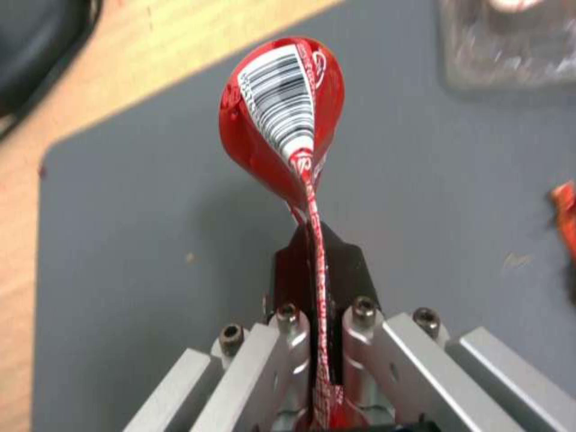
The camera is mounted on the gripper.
Point column 169, row 99 is at a depth of 23.3 cm.
The camera is separated from point column 198, row 73 by 23.6 cm.
Measured point to point, point column 242, row 276 and point column 549, row 273 are 16.7 cm apart.
